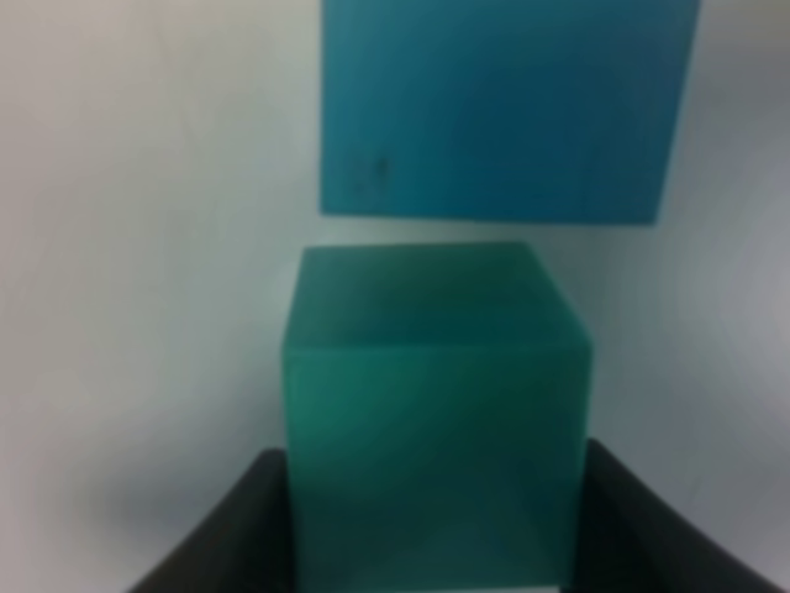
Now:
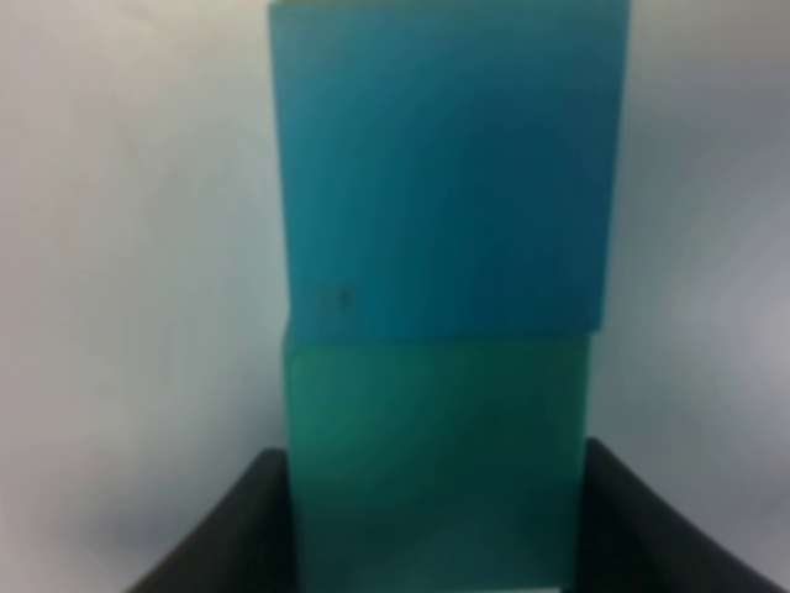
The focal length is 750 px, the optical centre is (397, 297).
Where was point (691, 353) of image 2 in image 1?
[744, 285]
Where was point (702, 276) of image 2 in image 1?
[765, 202]
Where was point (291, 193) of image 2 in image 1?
[345, 64]
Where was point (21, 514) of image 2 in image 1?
[34, 410]
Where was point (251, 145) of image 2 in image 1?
[295, 24]
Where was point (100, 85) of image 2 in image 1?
out of view
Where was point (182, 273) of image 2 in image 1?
[213, 163]
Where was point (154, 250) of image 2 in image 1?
[185, 135]
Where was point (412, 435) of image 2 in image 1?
[454, 343]
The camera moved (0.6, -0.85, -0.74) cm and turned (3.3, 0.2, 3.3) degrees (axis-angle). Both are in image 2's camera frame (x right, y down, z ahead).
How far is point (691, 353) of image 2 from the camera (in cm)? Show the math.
Same point in image 1: (744, 285)
Lens distortion: small
Corrected for the turn = (744, 285) rotated by (-3.3, -0.2, -3.3) degrees = (741, 308)
Disparity in x = 741 - 691 = 50 px
Pixels from centre = 741 - 397 = 344 px
Depth = (focal length * move right - pixels from centre * move ahead) / disparity = (750 * 0.6 - 344 * (-0.74)) / 50 = (450 - (-254.56)) / 50 = 704.56 / 50 = 14.1 cm
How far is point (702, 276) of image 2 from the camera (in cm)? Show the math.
Same point in image 1: (765, 202)
Lens distortion: small
Corrected for the turn = (765, 202) rotated by (-3.3, -0.2, -3.3) degrees = (755, 225)
Disparity in x = 755 - 702 = 53 px
Pixels from centre = 755 - 397 = 358 px
Depth = (focal length * move right - pixels from centre * move ahead) / disparity = (750 * 0.6 - 358 * (-0.74)) / 53 = (450 - (-264.92)) / 53 = 714.92 / 53 = 13.5 cm
